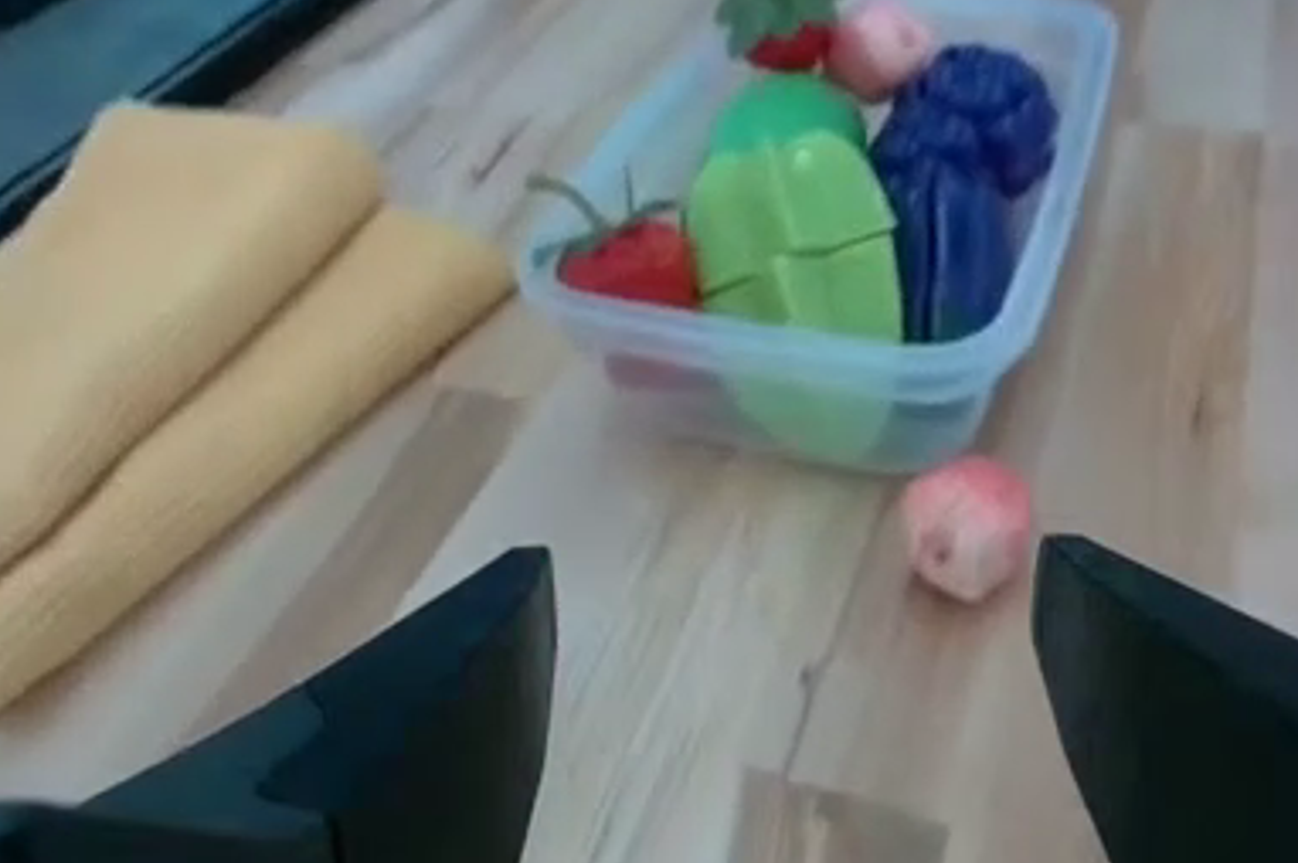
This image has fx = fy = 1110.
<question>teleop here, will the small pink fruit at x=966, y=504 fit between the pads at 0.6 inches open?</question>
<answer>No.</answer>
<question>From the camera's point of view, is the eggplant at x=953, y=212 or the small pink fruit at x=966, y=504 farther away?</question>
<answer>eggplant</answer>
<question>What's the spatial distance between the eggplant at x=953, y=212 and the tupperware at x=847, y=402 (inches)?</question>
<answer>2.8</answer>
